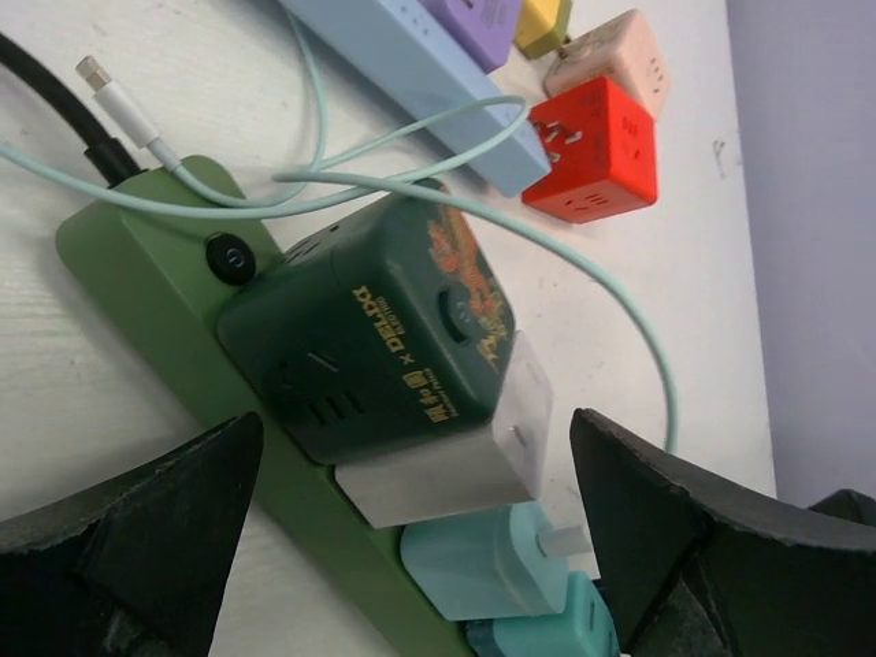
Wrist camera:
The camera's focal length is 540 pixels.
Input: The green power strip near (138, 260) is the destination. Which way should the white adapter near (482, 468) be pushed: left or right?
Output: Left.
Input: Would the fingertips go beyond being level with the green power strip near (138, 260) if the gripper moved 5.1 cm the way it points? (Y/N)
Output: Y.
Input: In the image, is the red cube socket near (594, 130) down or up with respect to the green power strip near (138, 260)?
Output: Up.
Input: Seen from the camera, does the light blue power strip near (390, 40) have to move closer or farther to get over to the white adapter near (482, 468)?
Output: Closer.
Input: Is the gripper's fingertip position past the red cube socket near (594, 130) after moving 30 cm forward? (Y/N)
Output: Y.
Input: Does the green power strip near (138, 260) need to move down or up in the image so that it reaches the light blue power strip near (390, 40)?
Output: Up.
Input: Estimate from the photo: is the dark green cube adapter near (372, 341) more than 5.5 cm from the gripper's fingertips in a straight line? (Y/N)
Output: N.
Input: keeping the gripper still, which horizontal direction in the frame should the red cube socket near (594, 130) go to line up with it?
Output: Left.
